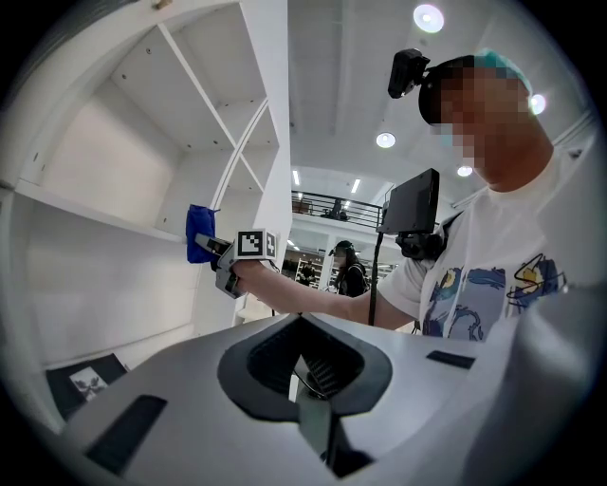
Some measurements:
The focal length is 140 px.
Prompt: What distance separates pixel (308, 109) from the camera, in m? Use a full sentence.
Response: Along the camera's viewing axis, pixel (308, 109) is 3.78 meters out.

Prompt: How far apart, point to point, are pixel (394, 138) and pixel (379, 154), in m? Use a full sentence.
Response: A straight line from pixel (394, 138) to pixel (379, 154) would be 0.87 meters long.

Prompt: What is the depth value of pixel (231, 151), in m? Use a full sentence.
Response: Pixel (231, 151) sits 0.38 meters from the camera.

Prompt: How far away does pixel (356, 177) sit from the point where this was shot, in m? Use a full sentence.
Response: Looking through the camera, pixel (356, 177) is about 5.06 meters away.

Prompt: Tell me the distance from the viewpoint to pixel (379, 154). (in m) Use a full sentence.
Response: Looking through the camera, pixel (379, 154) is about 4.15 meters away.

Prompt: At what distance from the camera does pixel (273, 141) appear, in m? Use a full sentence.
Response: Relative to the camera, pixel (273, 141) sits at a depth of 0.69 meters.

